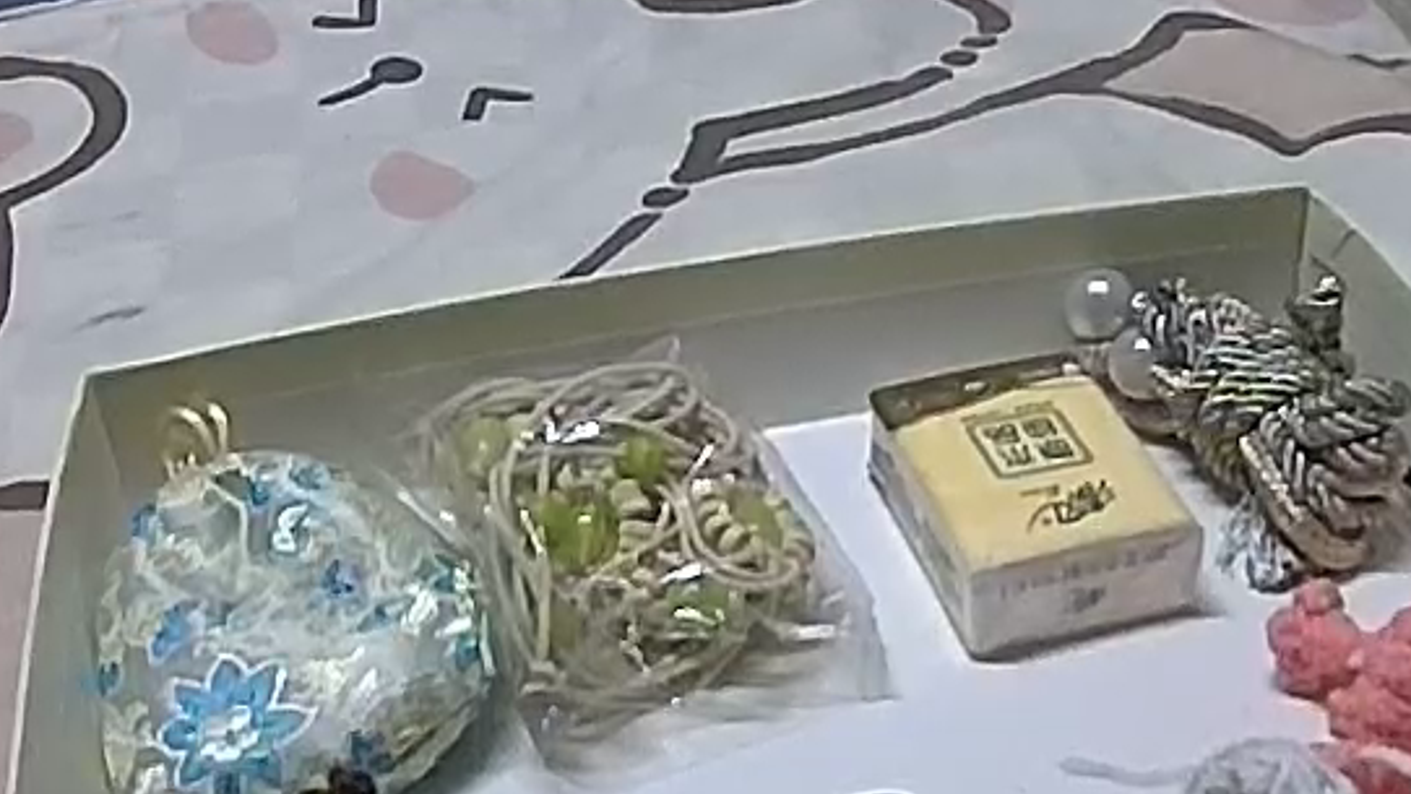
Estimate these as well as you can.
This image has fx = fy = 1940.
Horizontal centring requires the shallow white box near (1008, 743) to move toward the left.
Vertical direction in the photo, the yellow box near (1037, 506) to the shallow white box near (1008, 743): down.
